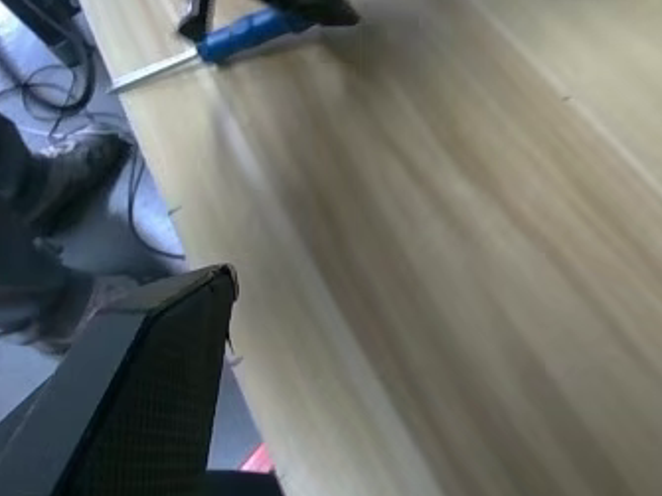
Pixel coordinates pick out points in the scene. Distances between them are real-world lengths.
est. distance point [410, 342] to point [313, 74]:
16.6 cm
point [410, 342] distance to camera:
30.4 cm
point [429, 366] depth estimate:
29.6 cm
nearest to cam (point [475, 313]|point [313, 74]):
Point [475, 313]
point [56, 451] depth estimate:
6.6 cm
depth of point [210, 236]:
37.9 cm
